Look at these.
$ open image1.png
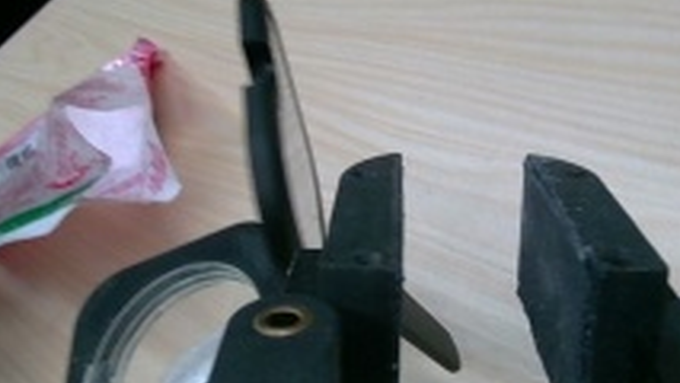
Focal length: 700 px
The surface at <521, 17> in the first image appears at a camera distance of 14 inches.
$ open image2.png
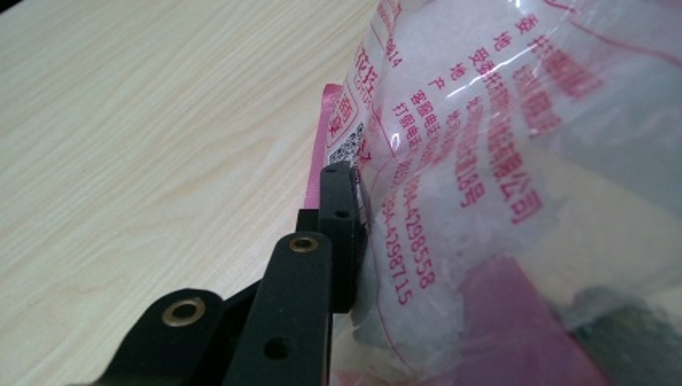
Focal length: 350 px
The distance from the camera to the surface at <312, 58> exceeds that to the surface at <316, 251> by 5 inches.
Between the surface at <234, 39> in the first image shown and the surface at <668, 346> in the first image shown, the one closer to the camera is the surface at <668, 346> in the first image shown.
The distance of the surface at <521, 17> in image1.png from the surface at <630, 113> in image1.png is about 3 inches.
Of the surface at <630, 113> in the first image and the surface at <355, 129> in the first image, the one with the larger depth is the surface at <355, 129> in the first image.
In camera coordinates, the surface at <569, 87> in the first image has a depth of 12 inches.
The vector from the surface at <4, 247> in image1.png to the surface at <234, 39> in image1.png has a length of 7 inches.
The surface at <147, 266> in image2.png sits 6 inches from the camera.
